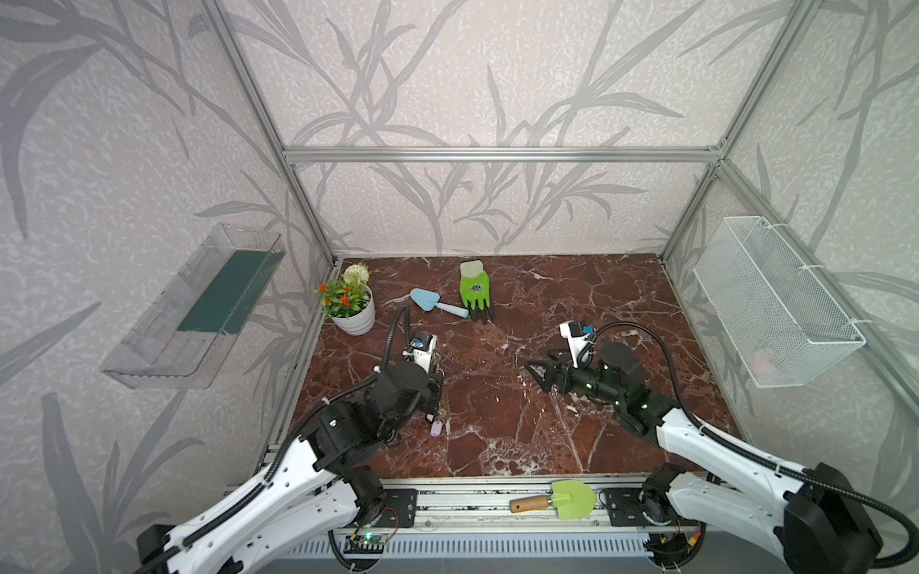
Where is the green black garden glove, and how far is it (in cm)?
(475, 280), 115.5 cm
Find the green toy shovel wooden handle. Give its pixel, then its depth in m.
(574, 494), 0.760 m
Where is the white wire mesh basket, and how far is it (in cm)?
(780, 335), 77.8 cm
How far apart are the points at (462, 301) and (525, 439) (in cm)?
43.9
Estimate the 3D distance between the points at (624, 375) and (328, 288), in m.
0.723
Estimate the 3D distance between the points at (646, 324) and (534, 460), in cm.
53.0
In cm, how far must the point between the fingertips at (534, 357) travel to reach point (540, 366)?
9.1
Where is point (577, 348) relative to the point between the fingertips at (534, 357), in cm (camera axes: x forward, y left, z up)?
-7.1, -7.7, 3.2
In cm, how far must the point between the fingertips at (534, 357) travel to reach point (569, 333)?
11.3
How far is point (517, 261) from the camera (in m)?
1.221
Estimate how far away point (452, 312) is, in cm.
107.1
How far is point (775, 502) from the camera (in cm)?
43.5
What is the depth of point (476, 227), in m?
1.187
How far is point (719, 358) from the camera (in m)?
1.010
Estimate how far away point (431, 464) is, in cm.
81.1
